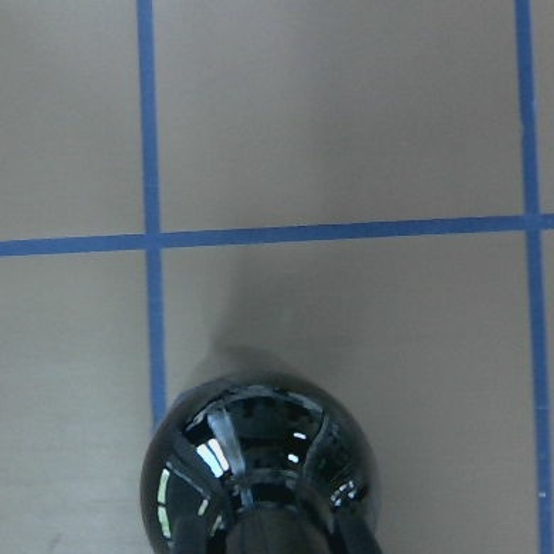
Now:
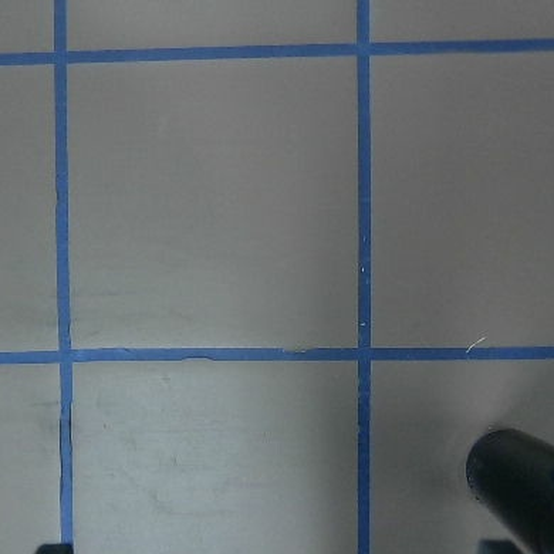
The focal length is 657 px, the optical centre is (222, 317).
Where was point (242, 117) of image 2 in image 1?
[384, 308]
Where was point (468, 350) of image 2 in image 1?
out of view
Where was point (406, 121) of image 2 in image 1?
out of view
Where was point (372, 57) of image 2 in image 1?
[541, 231]
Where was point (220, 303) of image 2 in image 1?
hidden
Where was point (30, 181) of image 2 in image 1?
[118, 397]
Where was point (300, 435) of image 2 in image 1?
out of view
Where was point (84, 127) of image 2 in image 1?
[185, 327]
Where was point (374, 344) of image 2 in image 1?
out of view
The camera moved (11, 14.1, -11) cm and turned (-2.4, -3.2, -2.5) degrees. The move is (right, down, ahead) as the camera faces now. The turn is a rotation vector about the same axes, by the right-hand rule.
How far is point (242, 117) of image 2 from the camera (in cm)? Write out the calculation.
In image 1: (384, 308)
Lens distortion: small
With the camera's turn undone = (384, 308) rotated by (2.4, 3.2, 2.5) degrees = (425, 288)
Shift in x = 425 − 242 = 183 px
Pixels from centre = 425 − 222 = 203 px
Depth = (focal length × move right − pixels from centre × move ahead) / shift = (657 × 11 − 203 × (-11)) / 183 = (7227 − (-2233)) / 183 = 9460 / 183 = 51.7 cm
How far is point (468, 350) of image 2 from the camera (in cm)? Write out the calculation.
In image 1: out of view, so can't triangulate
Estimated depth ≈ 51.7 cm
